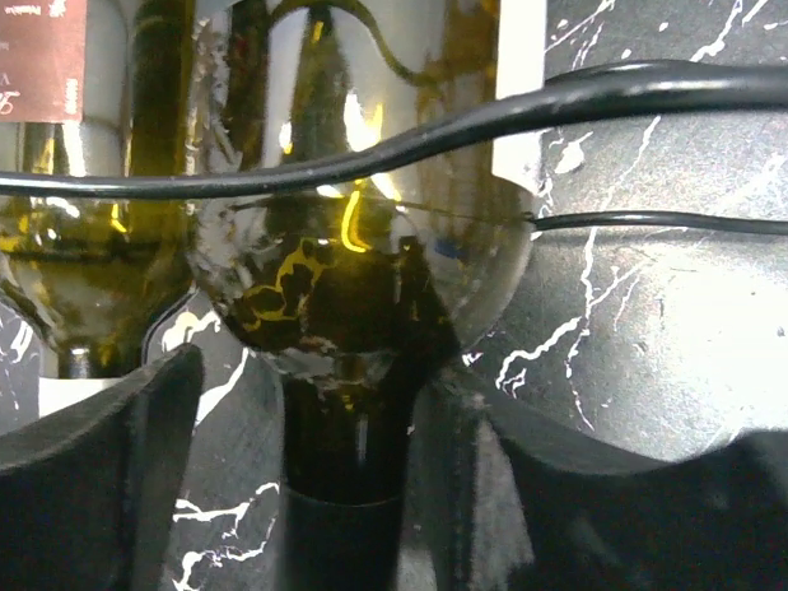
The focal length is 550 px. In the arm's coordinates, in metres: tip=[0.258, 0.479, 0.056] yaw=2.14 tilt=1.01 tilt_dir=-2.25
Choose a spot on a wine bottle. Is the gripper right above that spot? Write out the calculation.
Wine bottle: pixel (74, 46)
Spot straight below the gripper: (357, 350)
Gap right in the image ≈ -0.038 m
Gap up in the image ≈ 0.074 m
Image right, in the arm's axes = (cos(yaw), sin(yaw)) = (cos(2.14), sin(2.14)) = (-0.539, 0.842)
Image up, in the arm's axes = (-sin(yaw), cos(yaw)) = (-0.842, -0.539)
Move = gap right × image right + gap up × image up = -0.038 × (-0.539, 0.842) + 0.074 × (-0.842, -0.539) = (-0.042, -0.072) m
New position = tip + move = (0.258, 0.479) + (-0.042, -0.072) = (0.216, 0.407) m
Length of the move = √((-0.042)² + (-0.072)²) = 0.083 m
Lined up (within 0.02 m)? 0.083 ≥ 0.02, so no
